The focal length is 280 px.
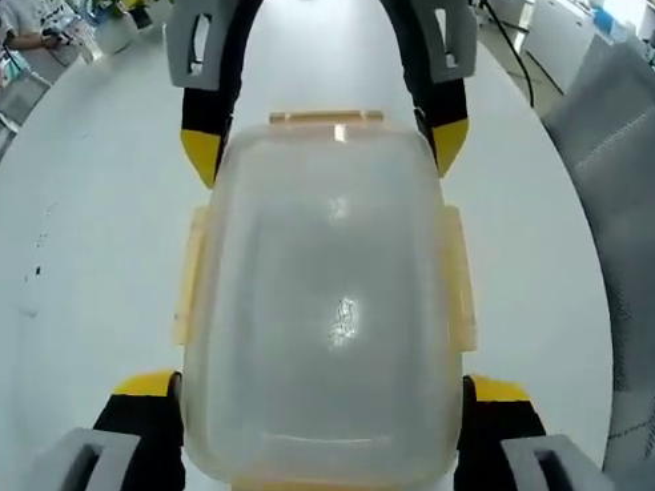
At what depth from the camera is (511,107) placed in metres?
0.248

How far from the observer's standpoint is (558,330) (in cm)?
15.1

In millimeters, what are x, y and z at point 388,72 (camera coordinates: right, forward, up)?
(69, 270, 195)

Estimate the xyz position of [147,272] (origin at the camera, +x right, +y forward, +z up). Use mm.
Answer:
(-141, 187, -21)

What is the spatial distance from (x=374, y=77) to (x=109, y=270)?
324 millimetres

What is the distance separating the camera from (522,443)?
4.9cm

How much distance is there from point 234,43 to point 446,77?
0.287 ft

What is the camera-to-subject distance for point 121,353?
161mm

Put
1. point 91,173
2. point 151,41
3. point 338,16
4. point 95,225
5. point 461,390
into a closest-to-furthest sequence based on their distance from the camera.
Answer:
point 461,390 → point 95,225 → point 91,173 → point 338,16 → point 151,41

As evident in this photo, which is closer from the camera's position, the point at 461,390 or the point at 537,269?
the point at 461,390

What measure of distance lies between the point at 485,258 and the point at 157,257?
0.805 feet

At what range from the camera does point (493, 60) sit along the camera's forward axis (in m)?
0.294

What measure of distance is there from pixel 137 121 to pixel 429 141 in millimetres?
339

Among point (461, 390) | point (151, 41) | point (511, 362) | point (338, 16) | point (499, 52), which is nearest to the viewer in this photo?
point (461, 390)

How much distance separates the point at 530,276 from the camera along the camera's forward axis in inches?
6.71

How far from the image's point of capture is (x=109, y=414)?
56mm

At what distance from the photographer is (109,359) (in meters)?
0.159

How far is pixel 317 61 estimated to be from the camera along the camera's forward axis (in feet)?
0.933

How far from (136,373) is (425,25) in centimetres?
26.1

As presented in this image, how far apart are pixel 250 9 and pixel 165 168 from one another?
0.632 ft

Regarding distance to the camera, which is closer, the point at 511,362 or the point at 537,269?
the point at 511,362

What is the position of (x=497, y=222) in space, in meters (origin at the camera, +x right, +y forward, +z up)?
(0.131, 0.189, 0.018)
